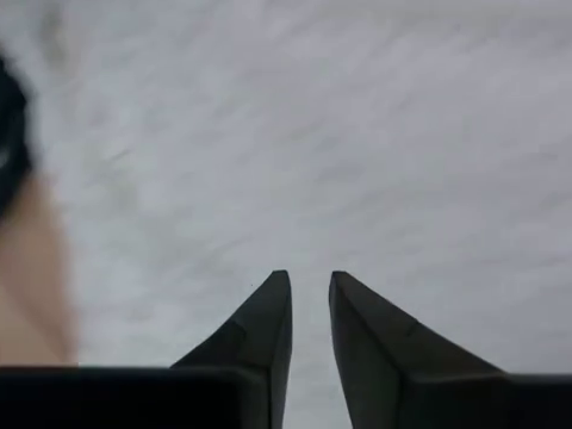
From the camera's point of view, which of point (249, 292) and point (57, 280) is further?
point (57, 280)

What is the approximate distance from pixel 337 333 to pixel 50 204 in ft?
0.97

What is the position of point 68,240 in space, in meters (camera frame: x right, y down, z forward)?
(-0.169, 0.020, 0.293)

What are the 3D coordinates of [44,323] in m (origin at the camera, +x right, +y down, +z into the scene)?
(-0.188, 0.085, 0.293)

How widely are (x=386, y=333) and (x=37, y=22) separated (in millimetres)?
408

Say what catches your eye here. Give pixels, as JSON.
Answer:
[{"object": "white lace garment", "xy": [368, 142]}]

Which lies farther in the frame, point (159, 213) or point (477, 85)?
point (159, 213)

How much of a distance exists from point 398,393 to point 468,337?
15.4 cm

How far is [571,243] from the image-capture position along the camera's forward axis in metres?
0.18

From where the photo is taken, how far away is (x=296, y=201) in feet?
0.76

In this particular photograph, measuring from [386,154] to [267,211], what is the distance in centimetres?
7.7

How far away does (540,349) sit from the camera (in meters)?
0.18

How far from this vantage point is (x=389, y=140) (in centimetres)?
21.7

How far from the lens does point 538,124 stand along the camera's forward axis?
192 mm

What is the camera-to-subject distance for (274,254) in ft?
0.77

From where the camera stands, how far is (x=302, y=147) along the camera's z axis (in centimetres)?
23.5

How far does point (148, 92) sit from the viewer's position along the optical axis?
282 mm
